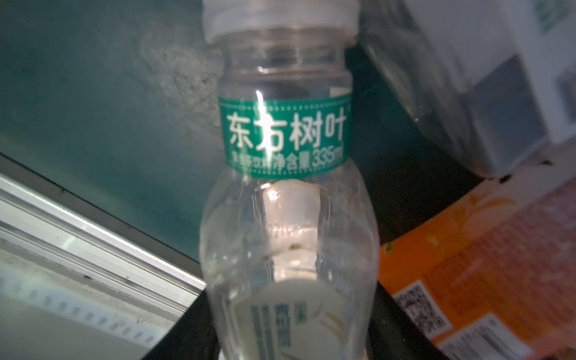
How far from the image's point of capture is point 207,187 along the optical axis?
4.39 inches

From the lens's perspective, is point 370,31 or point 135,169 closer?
point 370,31

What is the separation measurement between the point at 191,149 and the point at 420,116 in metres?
0.108

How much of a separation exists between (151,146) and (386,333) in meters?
0.123

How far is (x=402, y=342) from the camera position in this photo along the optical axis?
60 millimetres

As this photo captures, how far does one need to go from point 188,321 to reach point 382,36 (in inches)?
4.52

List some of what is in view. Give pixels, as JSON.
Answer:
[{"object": "clear bottle", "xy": [287, 218]}]

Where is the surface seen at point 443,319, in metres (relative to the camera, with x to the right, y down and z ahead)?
(0.057, 0.054, 0.075)

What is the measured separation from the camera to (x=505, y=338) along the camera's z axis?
6.7cm

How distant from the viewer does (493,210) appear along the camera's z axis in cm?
7.6

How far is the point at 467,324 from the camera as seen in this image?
2.82 inches

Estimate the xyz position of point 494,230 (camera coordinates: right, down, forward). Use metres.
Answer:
(0.074, 0.022, 0.073)

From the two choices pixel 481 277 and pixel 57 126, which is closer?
pixel 481 277

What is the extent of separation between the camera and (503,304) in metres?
0.067

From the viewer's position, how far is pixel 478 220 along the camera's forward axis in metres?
0.078

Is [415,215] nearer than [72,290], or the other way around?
[415,215]

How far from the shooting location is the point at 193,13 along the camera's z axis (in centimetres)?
7.5

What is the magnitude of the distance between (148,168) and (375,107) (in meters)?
0.117
